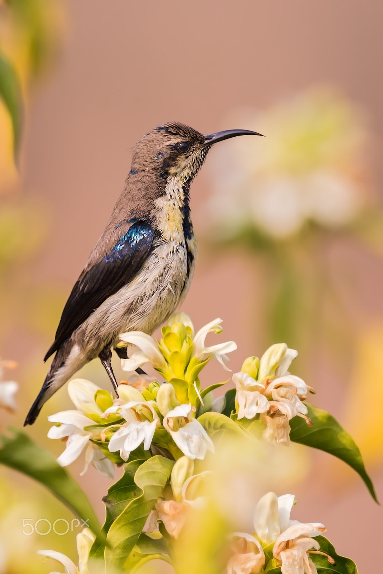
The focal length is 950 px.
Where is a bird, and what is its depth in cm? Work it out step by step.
Location: (134, 257)
Edges: (33, 422), (197, 131)
Size in the image = sqrt((197 - 33)**2 + (422 - 131)**2) = 334 px
Physical size ~ 9.1 cm
Depth = focal length * physical size / size in the image = 950 * 9.1 / 334 = 25.9 cm
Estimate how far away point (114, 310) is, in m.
0.259
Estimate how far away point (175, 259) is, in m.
0.258
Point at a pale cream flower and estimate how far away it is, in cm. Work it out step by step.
Location: (291, 168)
Edges: (206, 223), (363, 121)
Size in the image = sqrt((363 - 206)**2 + (223 - 121)**2) = 187 px
Physical size ~ 6.5 cm
Depth = focal length * physical size / size in the image = 950 * 6.5 / 187 = 33.0 cm
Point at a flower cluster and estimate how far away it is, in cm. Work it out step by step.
Location: (142, 403)
Edges: (61, 465), (234, 343)
Size in the image = sqrt((234 - 61)**2 + (465 - 343)**2) = 212 px
Physical size ~ 4.5 cm
Depth = focal length * physical size / size in the image = 950 * 4.5 / 212 = 20.2 cm
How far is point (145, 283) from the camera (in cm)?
25.6
